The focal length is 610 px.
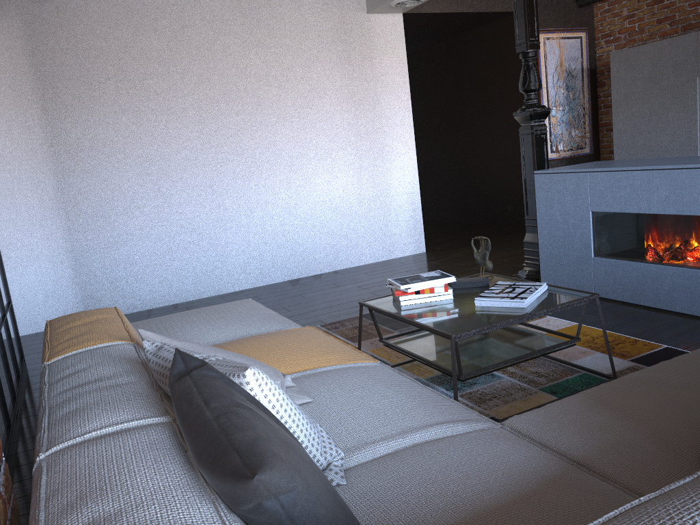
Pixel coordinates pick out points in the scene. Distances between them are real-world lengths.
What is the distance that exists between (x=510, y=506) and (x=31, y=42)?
4.97 meters

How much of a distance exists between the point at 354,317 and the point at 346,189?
2.12 m

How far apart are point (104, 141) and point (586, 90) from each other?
536 centimetres

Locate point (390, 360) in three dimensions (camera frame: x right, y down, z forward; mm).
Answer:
(217, 501, 3227)

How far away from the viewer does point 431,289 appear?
2.72 meters

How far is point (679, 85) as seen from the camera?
5.59 meters

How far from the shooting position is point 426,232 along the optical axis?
7.92 m

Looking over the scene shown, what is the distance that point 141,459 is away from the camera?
1.02m

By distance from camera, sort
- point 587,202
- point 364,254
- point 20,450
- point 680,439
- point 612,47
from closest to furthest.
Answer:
point 680,439 → point 20,450 → point 587,202 → point 364,254 → point 612,47

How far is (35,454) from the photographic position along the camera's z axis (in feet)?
3.94

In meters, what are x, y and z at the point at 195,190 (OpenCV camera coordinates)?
(-1.36, -0.67, 5.33)

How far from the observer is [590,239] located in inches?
153

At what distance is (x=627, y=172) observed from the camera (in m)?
3.55

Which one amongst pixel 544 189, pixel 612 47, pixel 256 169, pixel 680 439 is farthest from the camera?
pixel 612 47

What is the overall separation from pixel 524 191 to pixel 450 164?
380 cm

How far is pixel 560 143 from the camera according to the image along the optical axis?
7.03 meters

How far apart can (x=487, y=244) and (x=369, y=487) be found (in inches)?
77.2

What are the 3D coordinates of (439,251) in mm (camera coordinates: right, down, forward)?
(941, -152, 6347)

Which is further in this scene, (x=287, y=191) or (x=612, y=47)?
(x=612, y=47)

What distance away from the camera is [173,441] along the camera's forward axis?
1114 millimetres

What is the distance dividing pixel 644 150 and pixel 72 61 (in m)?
5.30

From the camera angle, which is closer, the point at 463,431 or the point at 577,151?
the point at 463,431

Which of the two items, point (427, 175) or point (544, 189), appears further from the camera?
point (427, 175)
